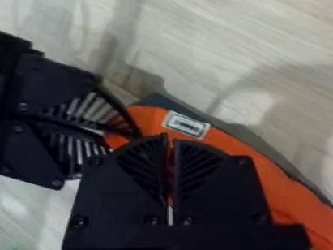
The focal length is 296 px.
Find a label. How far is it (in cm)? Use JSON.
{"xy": [186, 125], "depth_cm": 25.2}
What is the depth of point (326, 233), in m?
0.209
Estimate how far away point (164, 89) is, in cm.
31.2
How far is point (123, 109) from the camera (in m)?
0.223
